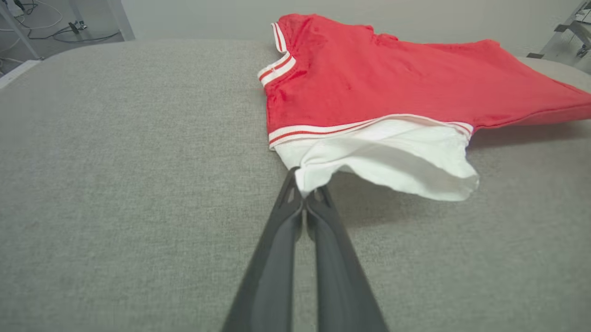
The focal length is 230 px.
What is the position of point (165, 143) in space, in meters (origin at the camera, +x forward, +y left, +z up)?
(0.193, 0.113, 0.012)

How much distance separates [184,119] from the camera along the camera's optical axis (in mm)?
212

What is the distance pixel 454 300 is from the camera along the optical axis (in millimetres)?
140

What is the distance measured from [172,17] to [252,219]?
582 mm

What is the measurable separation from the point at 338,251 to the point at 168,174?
15.8 centimetres

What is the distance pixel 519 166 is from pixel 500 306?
141mm

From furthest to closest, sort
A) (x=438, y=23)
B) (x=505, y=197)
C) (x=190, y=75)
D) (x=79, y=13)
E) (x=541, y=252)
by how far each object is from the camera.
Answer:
(x=79, y=13) → (x=438, y=23) → (x=190, y=75) → (x=505, y=197) → (x=541, y=252)

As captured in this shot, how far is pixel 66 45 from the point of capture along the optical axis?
102.6 centimetres

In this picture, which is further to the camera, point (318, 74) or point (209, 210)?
point (318, 74)

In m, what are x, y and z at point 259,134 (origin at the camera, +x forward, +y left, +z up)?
(0.206, 0.033, 0.021)

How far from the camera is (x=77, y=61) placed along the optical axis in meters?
0.285

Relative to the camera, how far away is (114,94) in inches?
9.12

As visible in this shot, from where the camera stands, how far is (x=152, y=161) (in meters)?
0.181

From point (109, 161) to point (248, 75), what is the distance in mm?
165

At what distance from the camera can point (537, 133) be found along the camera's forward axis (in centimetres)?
24.5

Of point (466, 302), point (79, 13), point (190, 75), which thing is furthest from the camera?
point (79, 13)

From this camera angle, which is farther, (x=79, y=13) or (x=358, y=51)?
(x=79, y=13)

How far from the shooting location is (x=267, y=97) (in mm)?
236

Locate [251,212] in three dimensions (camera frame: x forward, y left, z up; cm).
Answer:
(16.1, 3.2, -4.0)

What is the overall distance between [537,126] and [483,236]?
19.4 cm

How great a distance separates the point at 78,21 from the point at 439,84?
168.9 centimetres

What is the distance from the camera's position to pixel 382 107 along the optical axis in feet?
0.729

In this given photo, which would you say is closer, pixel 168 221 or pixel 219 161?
pixel 168 221
